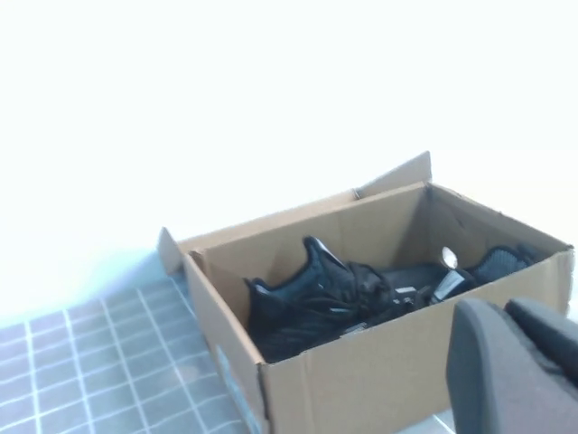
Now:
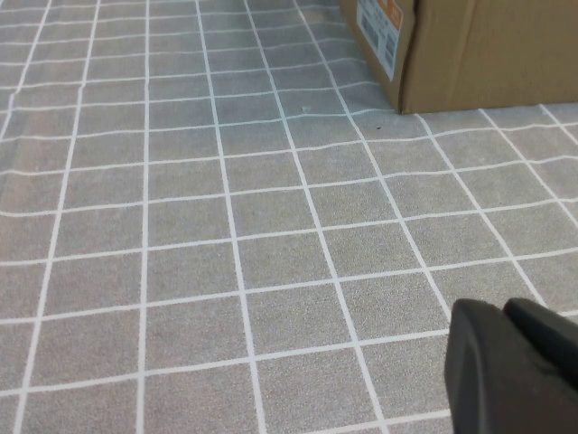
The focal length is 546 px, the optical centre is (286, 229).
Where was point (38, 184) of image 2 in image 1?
out of view
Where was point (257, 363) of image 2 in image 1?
out of view
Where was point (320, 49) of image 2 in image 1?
[200, 417]
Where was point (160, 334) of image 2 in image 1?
out of view
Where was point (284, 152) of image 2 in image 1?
out of view
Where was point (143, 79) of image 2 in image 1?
out of view
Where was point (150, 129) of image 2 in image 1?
out of view
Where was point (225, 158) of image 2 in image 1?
out of view
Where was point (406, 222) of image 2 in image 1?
out of view
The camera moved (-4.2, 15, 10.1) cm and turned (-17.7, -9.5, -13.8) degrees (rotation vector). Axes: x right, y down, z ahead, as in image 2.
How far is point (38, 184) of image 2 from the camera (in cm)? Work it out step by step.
Same point in image 1: out of view, so can't triangulate
Estimated depth ≈ 33.5 cm
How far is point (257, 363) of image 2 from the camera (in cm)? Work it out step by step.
Same point in image 1: out of view, so can't triangulate
Estimated depth ≈ 24.5 cm
